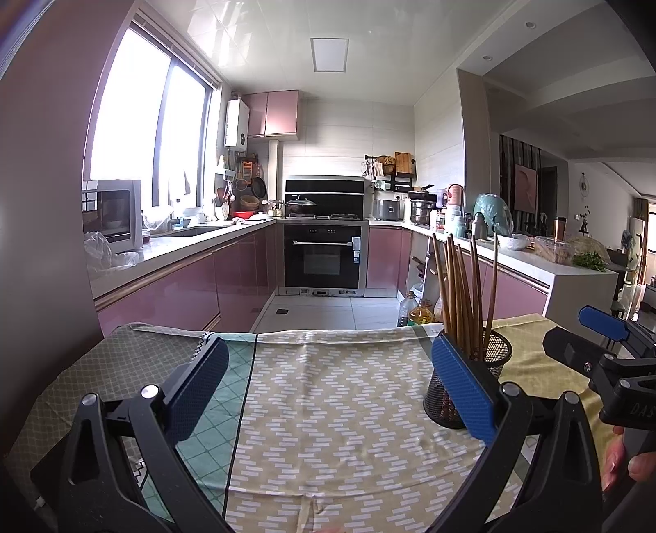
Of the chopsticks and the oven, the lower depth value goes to the chopsticks.
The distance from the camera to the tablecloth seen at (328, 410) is 27cm.
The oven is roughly 83cm across.
